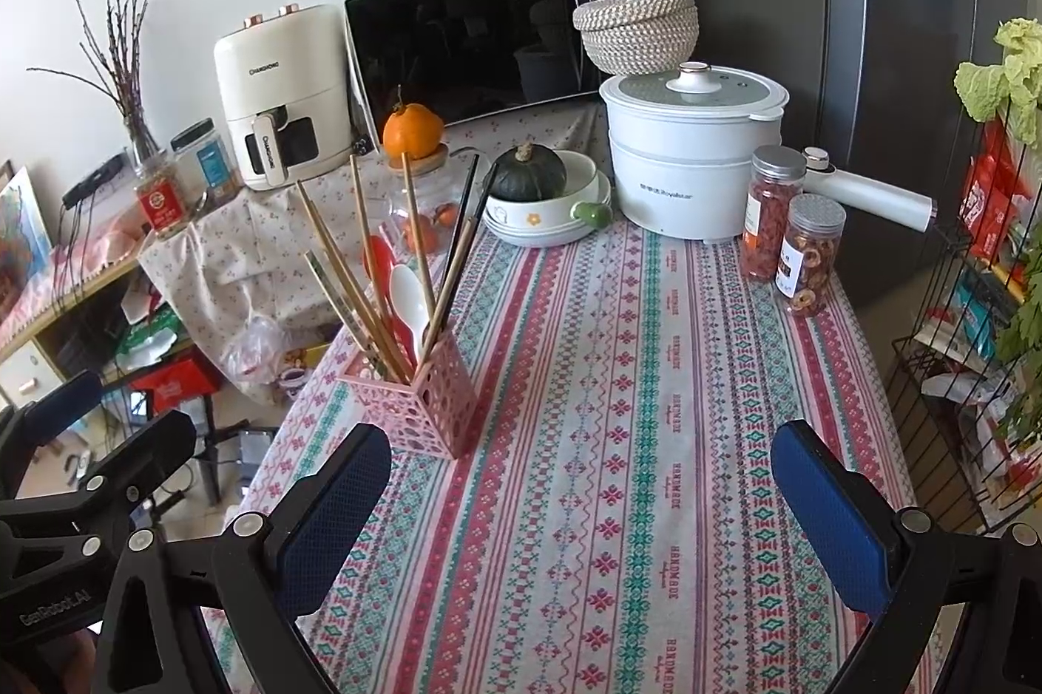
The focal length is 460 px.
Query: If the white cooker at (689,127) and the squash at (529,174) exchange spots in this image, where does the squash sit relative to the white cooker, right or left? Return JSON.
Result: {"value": "right"}
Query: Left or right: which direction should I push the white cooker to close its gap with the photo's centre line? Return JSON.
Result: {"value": "left"}
